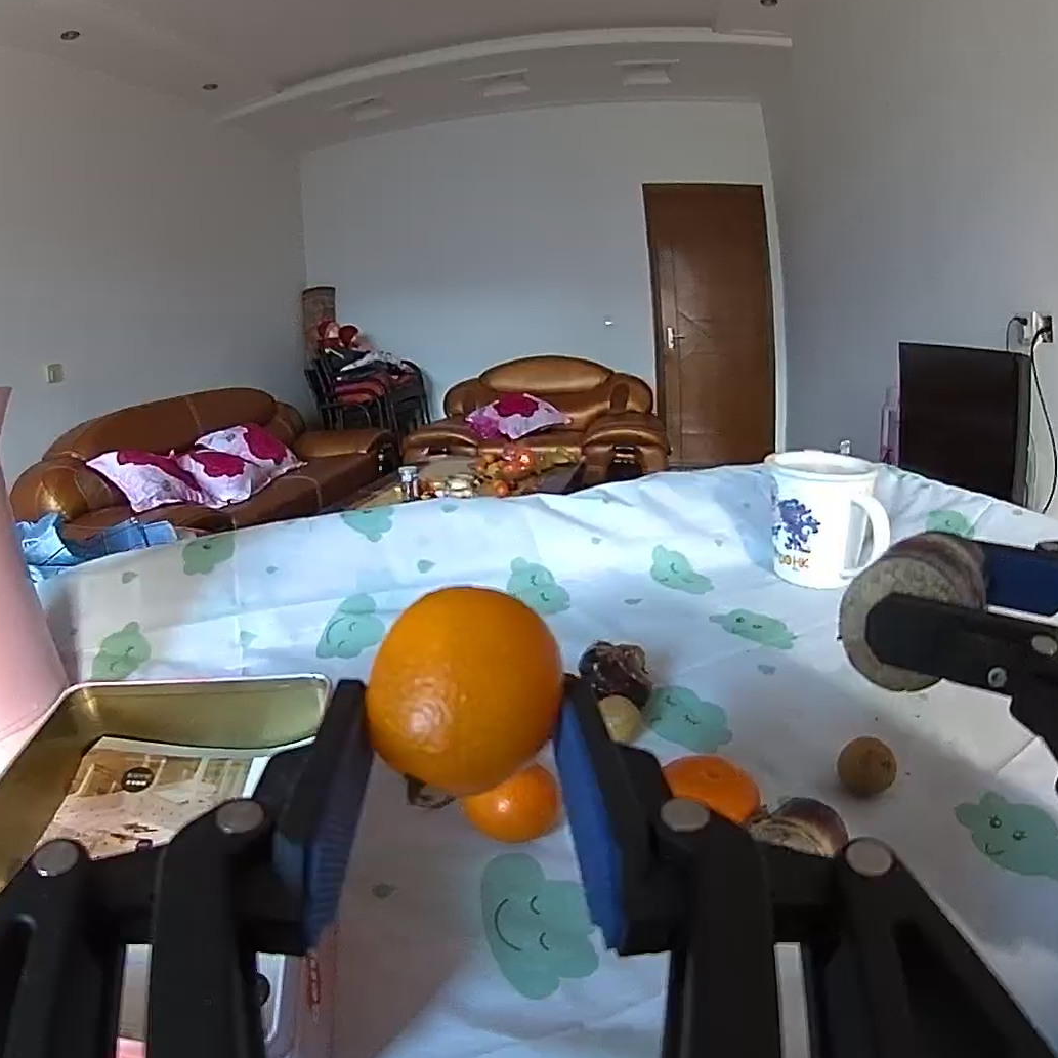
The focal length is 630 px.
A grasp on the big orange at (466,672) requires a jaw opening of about 3.3 centimetres.
